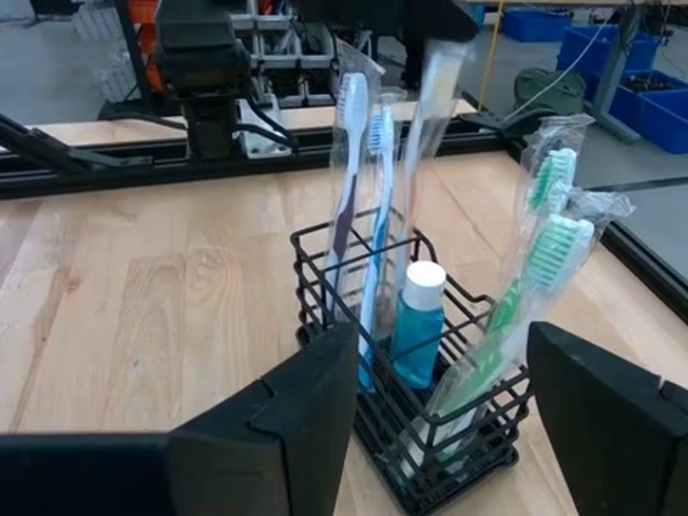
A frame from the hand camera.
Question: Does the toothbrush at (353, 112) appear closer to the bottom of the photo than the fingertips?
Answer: no

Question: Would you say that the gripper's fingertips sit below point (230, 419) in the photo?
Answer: no

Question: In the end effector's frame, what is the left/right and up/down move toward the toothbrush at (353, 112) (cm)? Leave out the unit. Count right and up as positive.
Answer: [-3.5, 4.3]

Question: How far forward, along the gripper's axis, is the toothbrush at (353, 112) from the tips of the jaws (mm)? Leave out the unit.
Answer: 166

